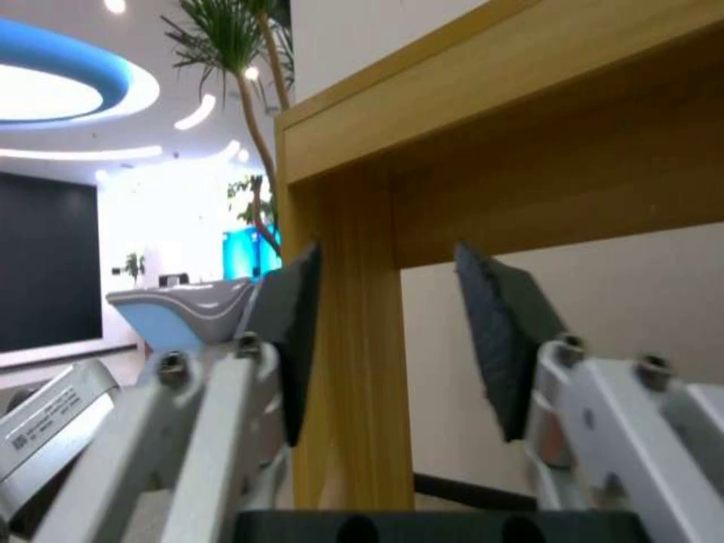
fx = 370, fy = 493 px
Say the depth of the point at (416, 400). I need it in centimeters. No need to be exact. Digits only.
123

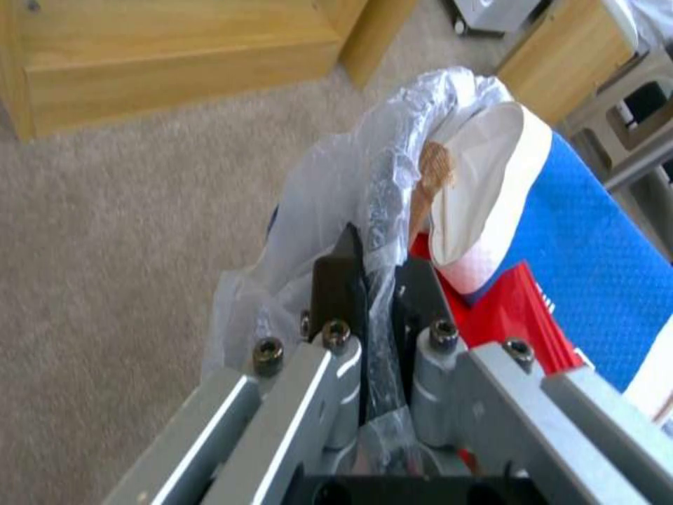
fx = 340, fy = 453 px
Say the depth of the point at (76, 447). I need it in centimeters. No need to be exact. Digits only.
36

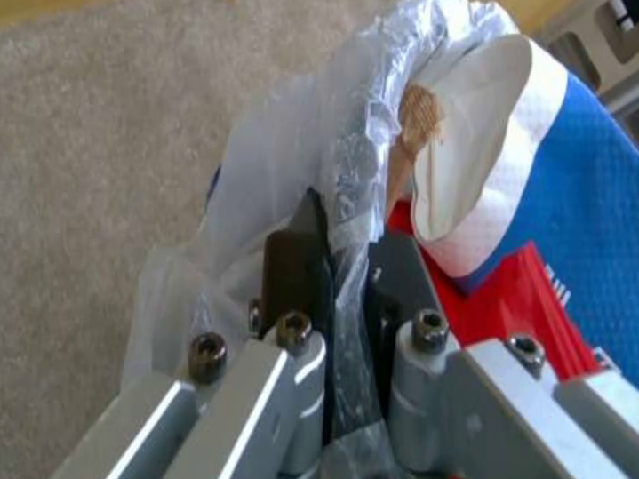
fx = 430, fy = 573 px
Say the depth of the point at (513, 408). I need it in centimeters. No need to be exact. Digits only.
7

